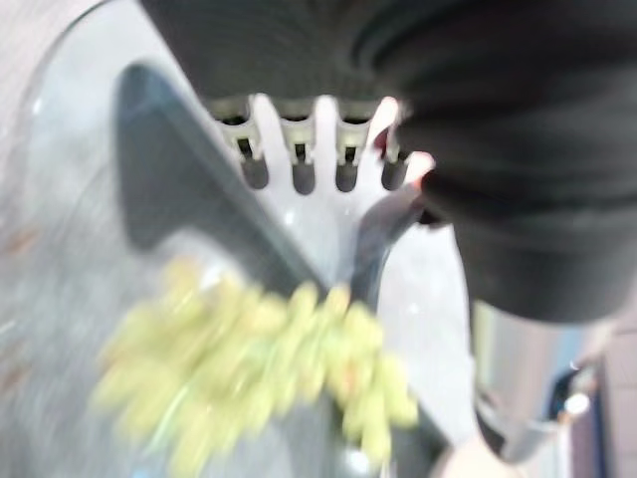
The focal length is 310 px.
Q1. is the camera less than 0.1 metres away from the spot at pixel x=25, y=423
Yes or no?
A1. no

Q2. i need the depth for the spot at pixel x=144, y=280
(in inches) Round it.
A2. 10 inches

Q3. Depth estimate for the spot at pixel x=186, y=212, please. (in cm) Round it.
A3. 29 centimetres

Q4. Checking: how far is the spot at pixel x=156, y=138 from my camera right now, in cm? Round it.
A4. 31 centimetres

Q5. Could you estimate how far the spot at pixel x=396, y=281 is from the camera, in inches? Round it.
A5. 16 inches

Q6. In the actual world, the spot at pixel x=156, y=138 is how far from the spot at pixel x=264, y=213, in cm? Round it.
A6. 12 centimetres

